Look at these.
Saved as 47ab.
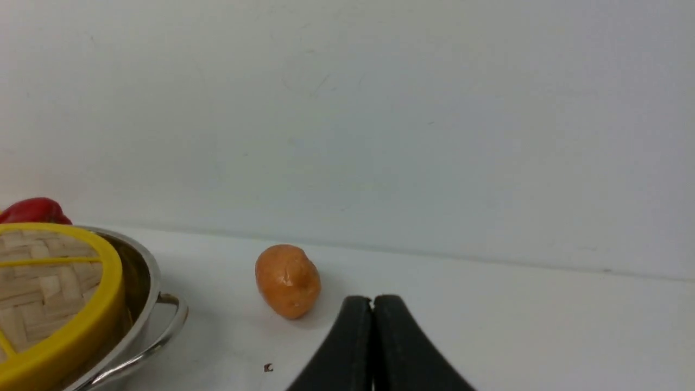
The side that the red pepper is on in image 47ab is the left.
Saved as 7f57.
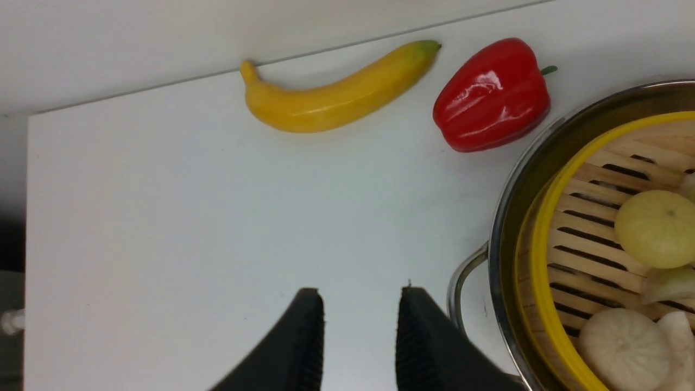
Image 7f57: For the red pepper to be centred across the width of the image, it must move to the left.
